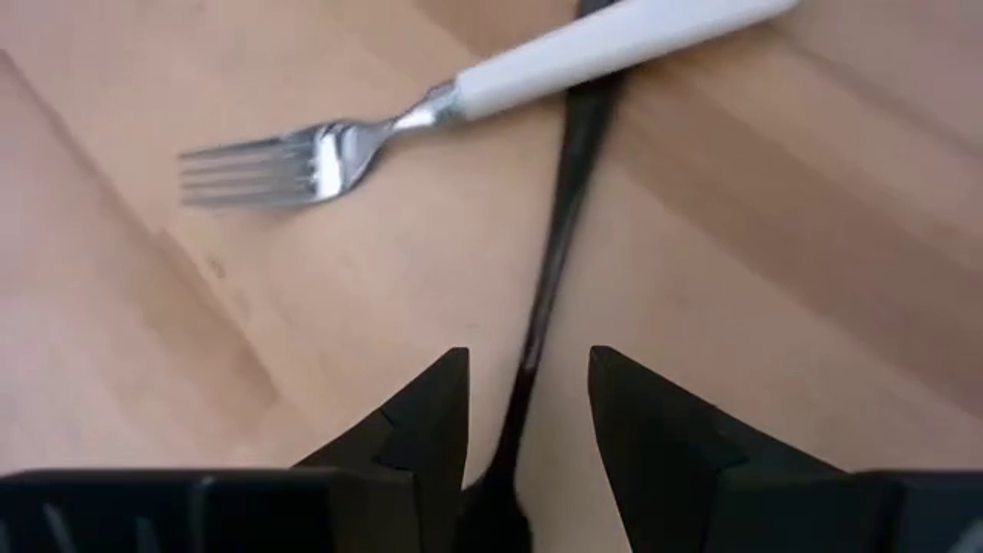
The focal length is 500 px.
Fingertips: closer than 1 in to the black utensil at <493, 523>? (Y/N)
N
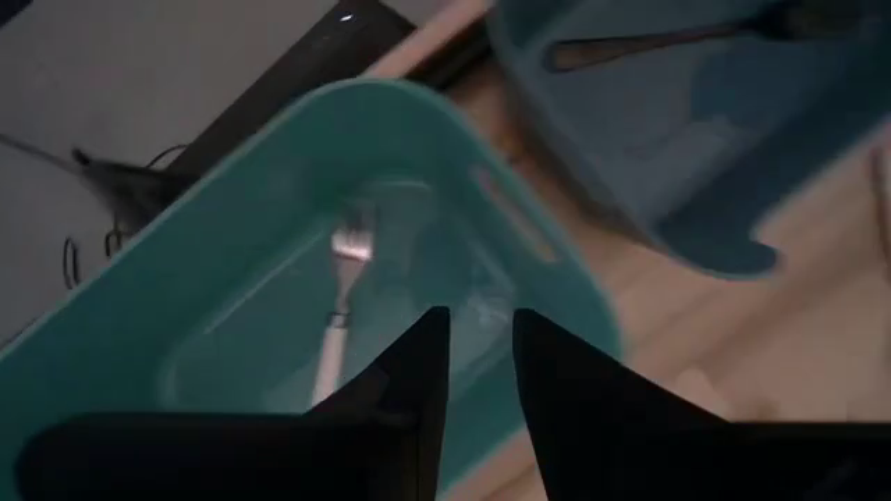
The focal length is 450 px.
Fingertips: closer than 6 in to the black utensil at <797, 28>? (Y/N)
N
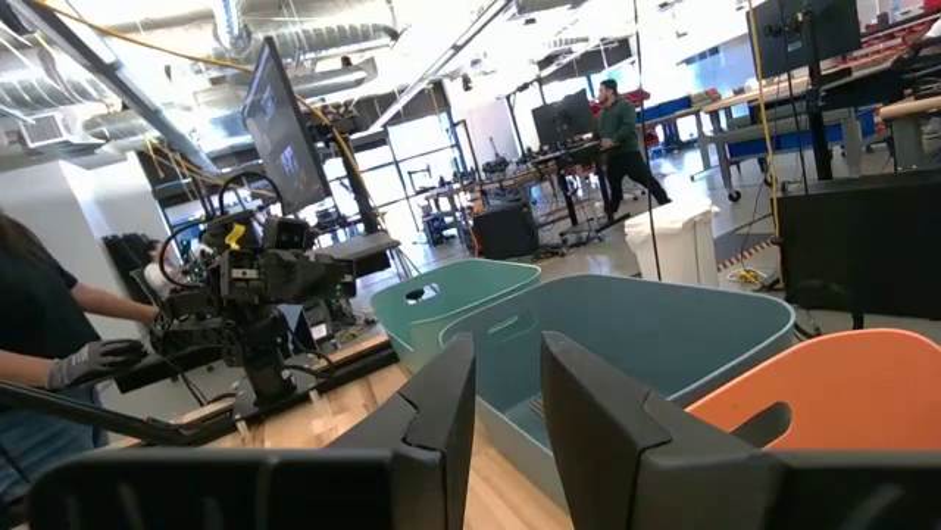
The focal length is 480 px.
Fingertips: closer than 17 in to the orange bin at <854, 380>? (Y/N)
Y
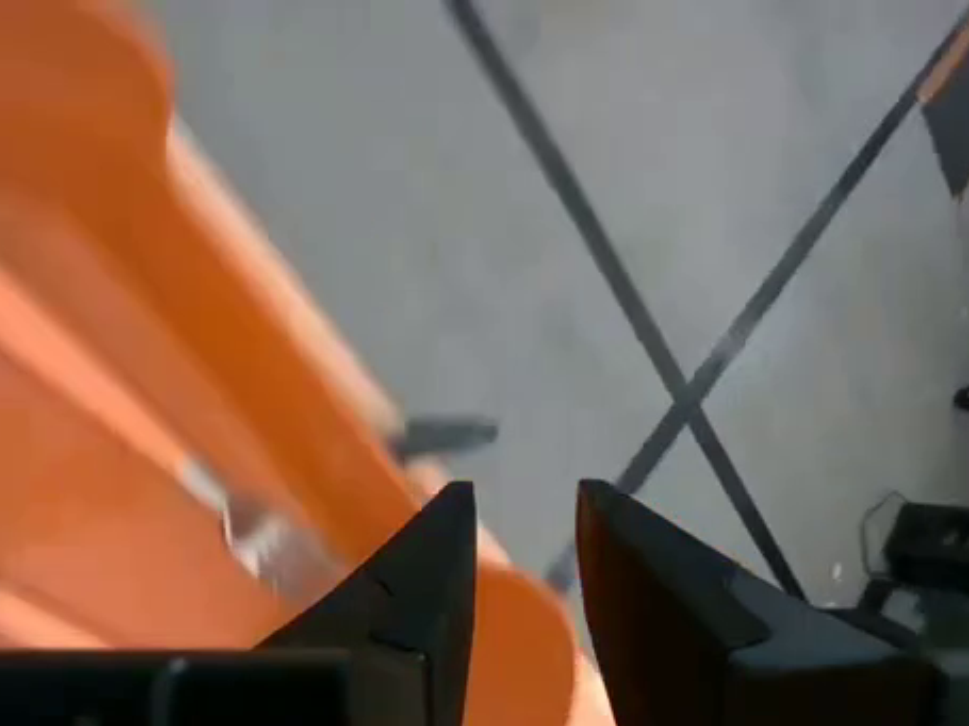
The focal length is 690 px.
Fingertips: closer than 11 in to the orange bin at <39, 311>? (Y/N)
Y
